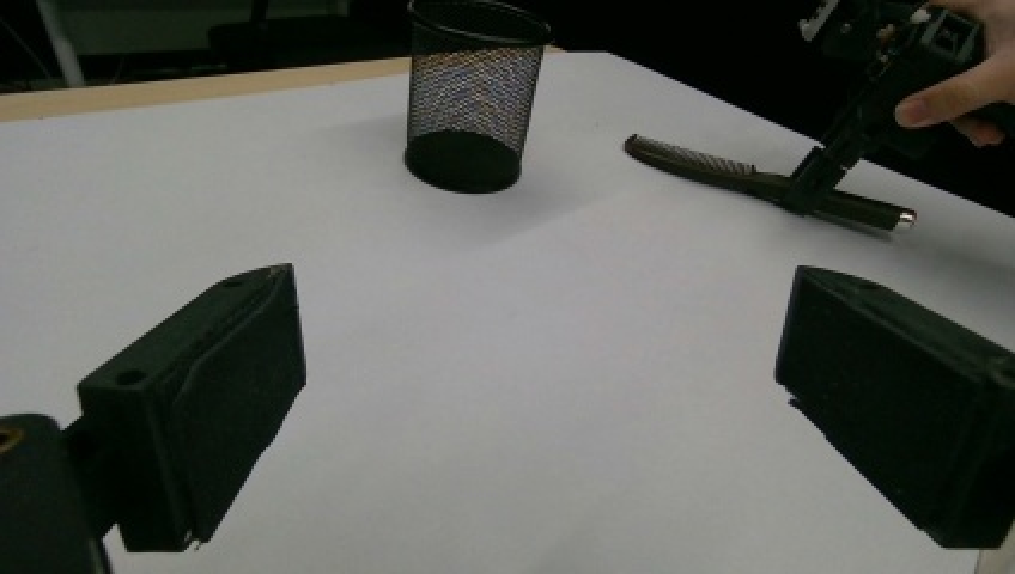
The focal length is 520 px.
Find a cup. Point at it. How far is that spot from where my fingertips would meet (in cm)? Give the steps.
Where the fingertips would meet: at (554, 316), depth ≈ 11.2 cm
Cup: at (479, 39), depth ≈ 27.8 cm
Forward = object depth - fingertip depth = 27.8 - 11.2 = 16.6 cm
Right of the fingertips ≈ -2.4 cm
Down from the fingertips ≈ -14.0 cm
Total distance = √(forward² + right² + down²) = √(16.6² + (-2.4)² + (-14.0)²) = 21.8 cm
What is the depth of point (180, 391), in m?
0.060
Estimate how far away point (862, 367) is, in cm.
7.7
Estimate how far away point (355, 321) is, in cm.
23.8
